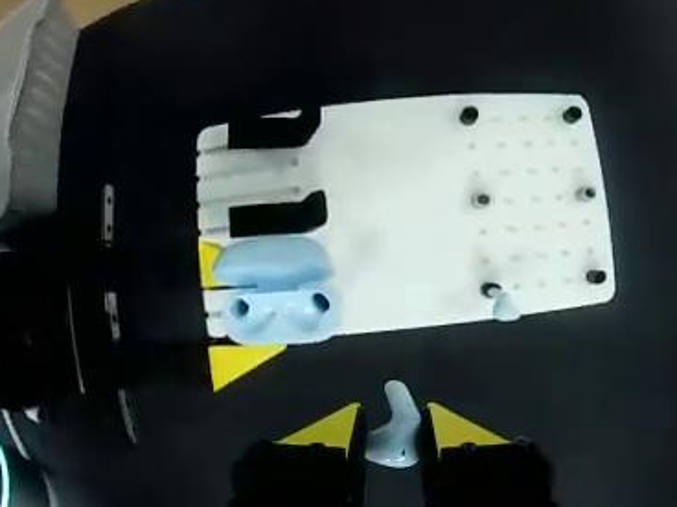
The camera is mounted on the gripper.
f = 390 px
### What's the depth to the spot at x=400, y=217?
25.5 cm

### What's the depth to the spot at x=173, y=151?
28.8 cm

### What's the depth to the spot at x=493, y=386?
24.9 cm

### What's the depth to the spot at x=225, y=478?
27.5 cm

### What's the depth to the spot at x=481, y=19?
25.8 cm

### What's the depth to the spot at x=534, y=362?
24.5 cm

